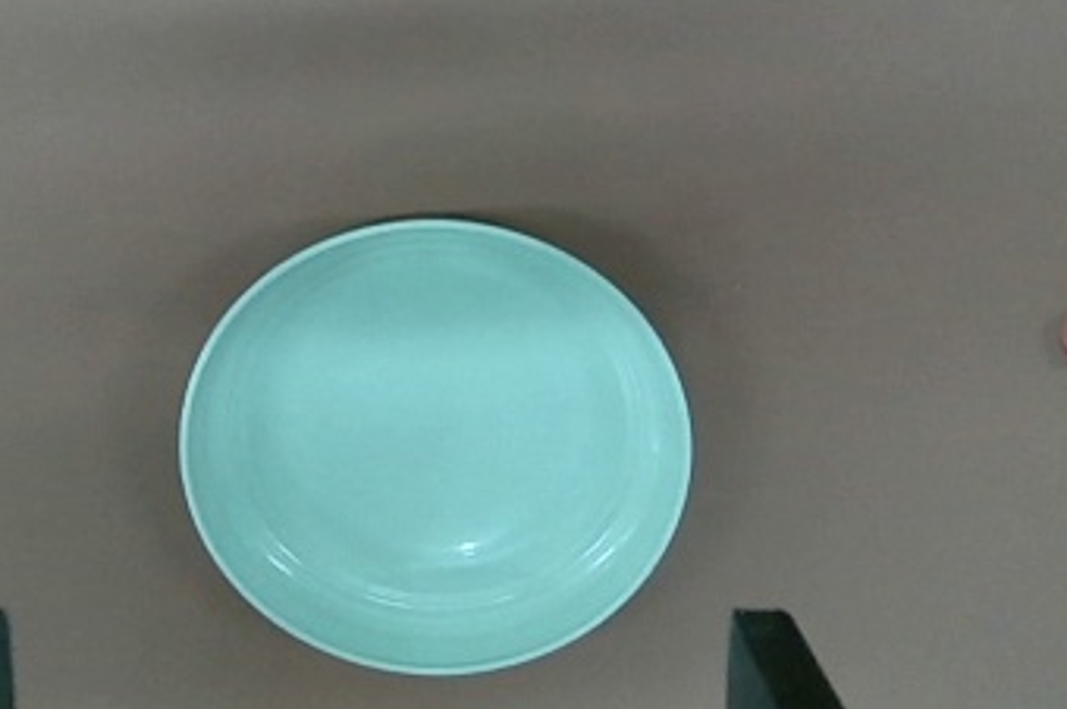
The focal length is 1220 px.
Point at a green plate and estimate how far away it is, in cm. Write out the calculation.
Location: (434, 421)
Opposite edges: (183, 447), (688, 447)
Span in the image = 688 - 183 = 505 px
Physical span ≈ 19.7 cm
Depth = focal length * physical span / span in the image = 1220 * 19.7 / 505 = 47.6 cm
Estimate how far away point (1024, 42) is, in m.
0.448
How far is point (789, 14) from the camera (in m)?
0.447
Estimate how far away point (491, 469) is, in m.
0.497
